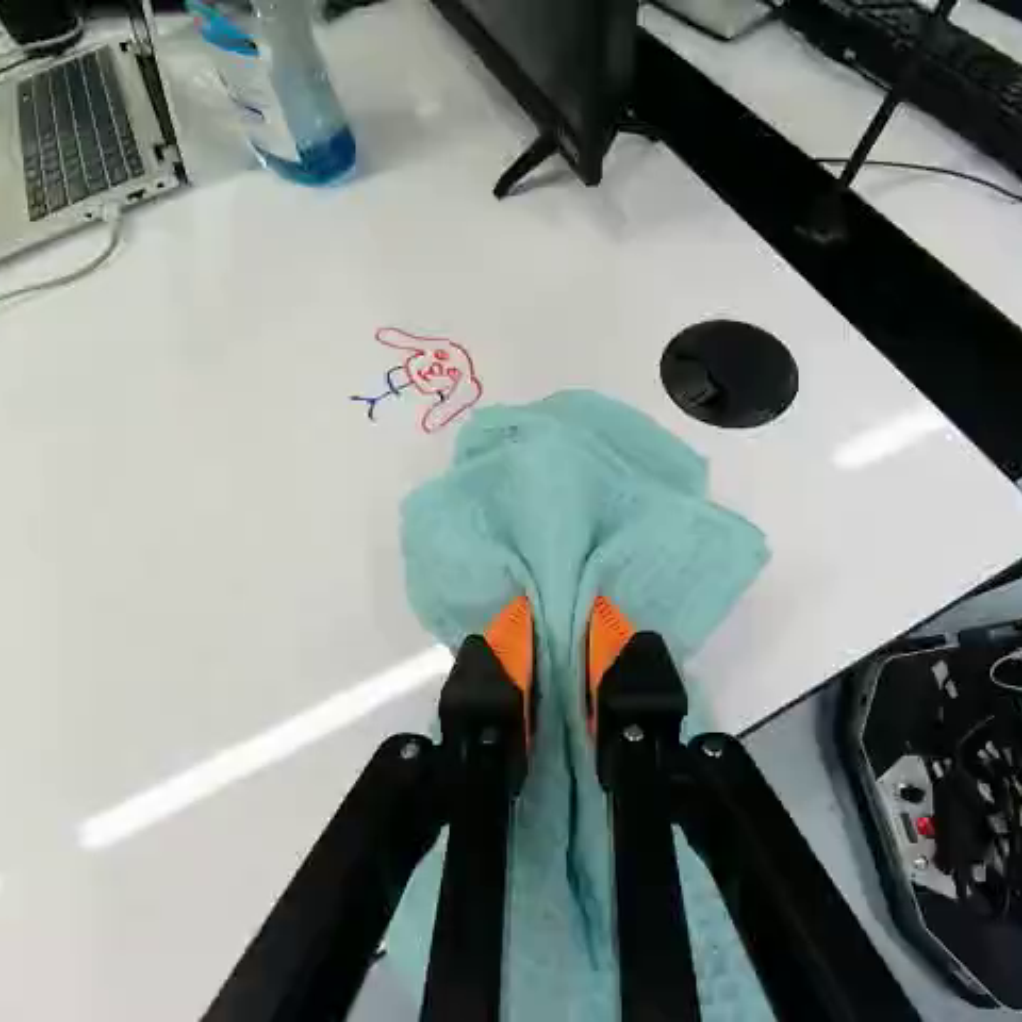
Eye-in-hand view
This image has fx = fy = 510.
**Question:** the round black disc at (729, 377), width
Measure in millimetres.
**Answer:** 88 mm

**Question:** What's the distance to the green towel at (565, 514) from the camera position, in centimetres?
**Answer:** 18 cm

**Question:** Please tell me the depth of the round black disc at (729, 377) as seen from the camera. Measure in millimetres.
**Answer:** 330 mm

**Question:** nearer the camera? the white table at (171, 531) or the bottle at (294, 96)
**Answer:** the white table

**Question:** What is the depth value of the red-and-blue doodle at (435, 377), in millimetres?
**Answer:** 341 mm

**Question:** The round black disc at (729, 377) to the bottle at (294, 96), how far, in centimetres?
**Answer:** 38 cm

